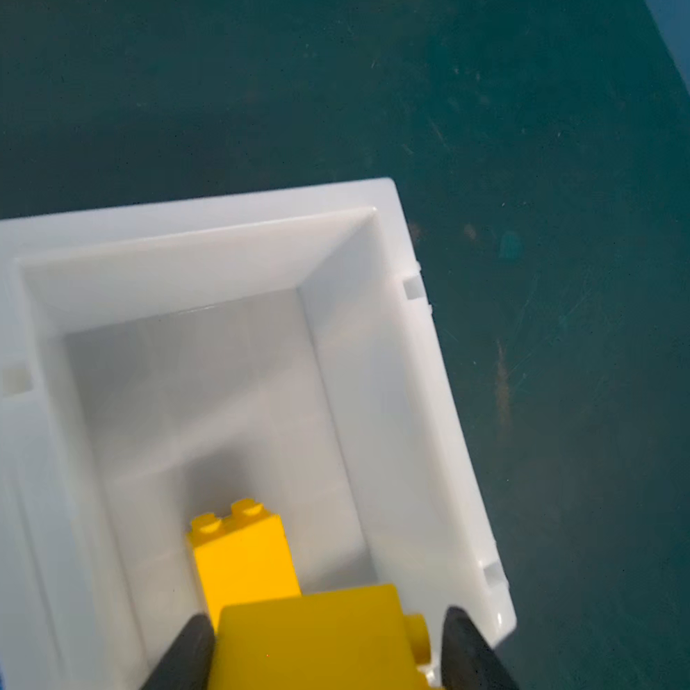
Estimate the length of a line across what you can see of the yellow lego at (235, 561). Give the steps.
Actual size ≈ 3.1 cm
Edges: (198, 573), (288, 545)
Size in pixels = √((288 − 198)² + (573 − 545)²) = 94 px
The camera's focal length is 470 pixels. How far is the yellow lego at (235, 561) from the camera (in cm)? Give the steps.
Distance from the camera = focal length × actual size ÷ size in pixels = 470 × 3.1 ÷ 94 = 15.5 cm
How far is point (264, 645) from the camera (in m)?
0.09
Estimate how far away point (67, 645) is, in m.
0.10
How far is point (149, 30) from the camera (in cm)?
20.7
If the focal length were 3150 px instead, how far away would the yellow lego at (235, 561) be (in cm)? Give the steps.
Distance from the camera = focal length × actual size ÷ size in pixels = 3150 × 3.1 ÷ 94 = 103.9 cm
